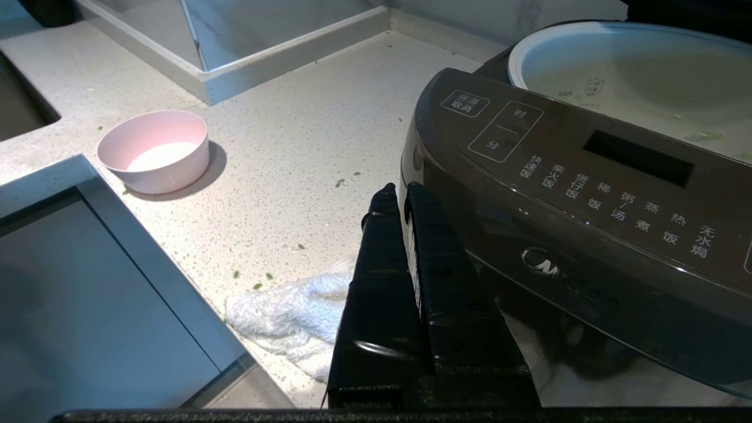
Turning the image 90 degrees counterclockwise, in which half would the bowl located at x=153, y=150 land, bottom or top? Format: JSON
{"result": "bottom"}
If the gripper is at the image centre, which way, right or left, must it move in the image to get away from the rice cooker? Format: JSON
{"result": "left"}
